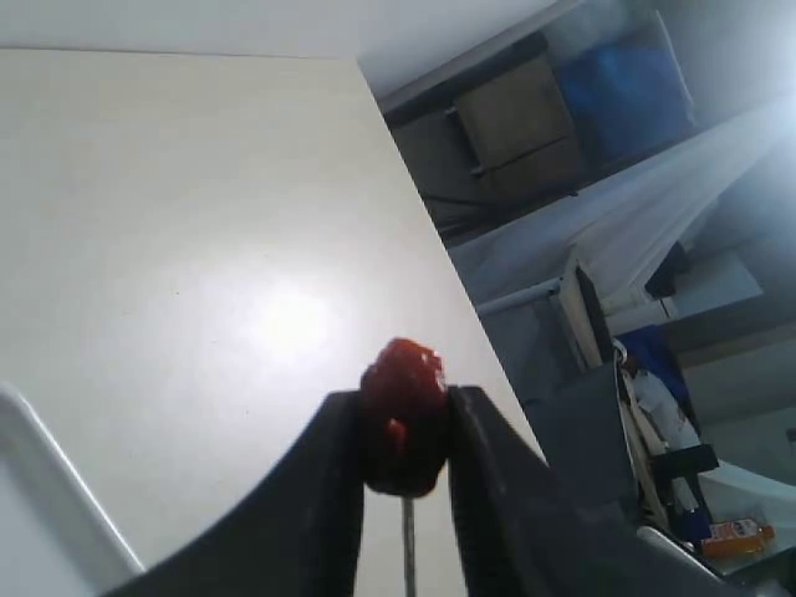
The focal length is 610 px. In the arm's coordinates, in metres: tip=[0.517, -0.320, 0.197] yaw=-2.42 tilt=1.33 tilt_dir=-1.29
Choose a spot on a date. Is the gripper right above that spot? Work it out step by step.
Date: at (404, 396)
Spot straight below the gripper: (404, 433)
Offset right in the picture ≈ -0.011 m
Offset up in the picture ≈ 0.001 m
Picture right, in the arm's axes = (cos(yaw), sin(yaw)) = (cos(-2.42), sin(-2.42)) = (-0.751, -0.661)
Picture up, in the arm's axes = (-sin(yaw), cos(yaw)) = (0.661, -0.751)
Move = offset right · picture right + offset up · picture up = -0.011 · (-0.751, -0.661) + 0.001 · (0.661, -0.751) = (0.009, 0.007) m
New position = tip + move = (0.517, -0.320) + (0.009, 0.007) = (0.526, -0.313) m
Distance to move = √(0.009² + 0.007²) = 0.011 m
Lined up (within 0.02 m)? 0.011 < 0.02, so yes
